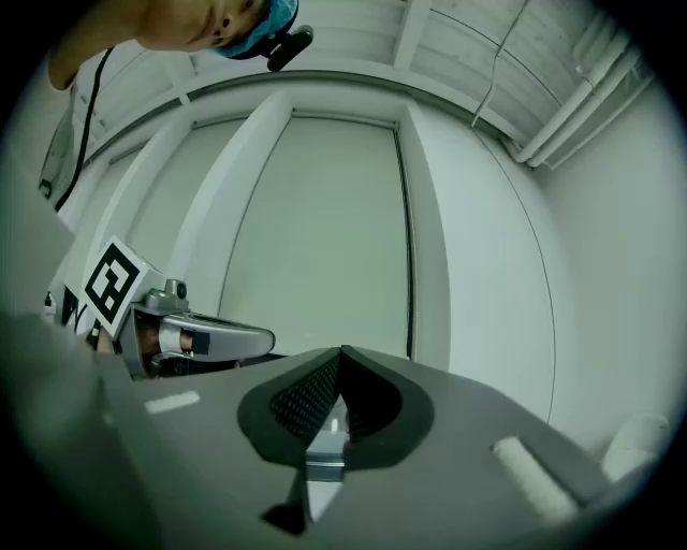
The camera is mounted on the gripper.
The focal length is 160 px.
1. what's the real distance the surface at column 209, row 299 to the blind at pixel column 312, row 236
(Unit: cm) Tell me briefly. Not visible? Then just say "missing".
Around 44.6 centimeters, point to point.
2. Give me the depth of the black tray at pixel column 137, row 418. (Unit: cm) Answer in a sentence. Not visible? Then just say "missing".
missing
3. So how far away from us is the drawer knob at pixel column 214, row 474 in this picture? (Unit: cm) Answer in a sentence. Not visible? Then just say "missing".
missing
